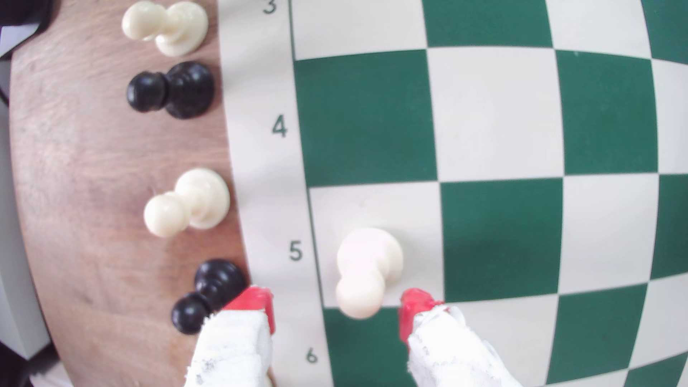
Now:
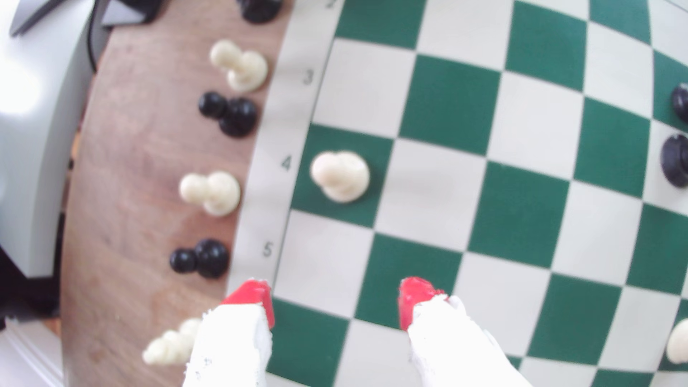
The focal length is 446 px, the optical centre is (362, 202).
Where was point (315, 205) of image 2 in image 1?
[342, 172]
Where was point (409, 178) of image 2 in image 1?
[459, 100]
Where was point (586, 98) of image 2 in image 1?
out of view
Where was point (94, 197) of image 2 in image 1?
[54, 255]
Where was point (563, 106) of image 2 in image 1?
out of view
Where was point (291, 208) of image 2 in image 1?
[309, 185]
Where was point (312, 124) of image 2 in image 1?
[297, 62]
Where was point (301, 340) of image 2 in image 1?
[376, 345]
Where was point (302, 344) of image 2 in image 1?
[379, 350]
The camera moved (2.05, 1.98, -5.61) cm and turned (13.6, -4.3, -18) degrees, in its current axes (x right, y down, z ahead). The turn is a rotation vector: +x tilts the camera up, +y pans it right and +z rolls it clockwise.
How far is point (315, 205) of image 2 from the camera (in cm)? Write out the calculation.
Match in image 1: (342, 172)
Lens distortion: small
Without the rotation = (342, 172) rotated by (-13.6, 4.3, 18) degrees = (369, 277)
Parallax in y = 277 - 205 = 72 px
Pixels from centre = 277 - 202 = 75 px
Depth = (focal length × move down - pixels from centre × move ahead) / parallax = (446 × 1.98 - 75 × (-5.61)) / 72 = (883.08 - (-420.75)) / 72 = 1303.83 / 72 = 18.1 cm
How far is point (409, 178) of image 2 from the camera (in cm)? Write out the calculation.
Match in image 1: (459, 100)
Lens distortion: small
Without the rotation = (459, 100) rotated by (-13.6, 4.3, 18) degrees = (503, 245)
Parallax in x = 503 - 409 = 94 px
Pixels from centre = 503 - 362 = 141 px
Depth = (focal length × move right - pixels from centre × move ahead) / parallax = (446 × 2.05 - 141 × (-5.61)) / 94 = (914.3 - (-791.01)) / 94 = 1705.31 / 94 = 18.1 cm
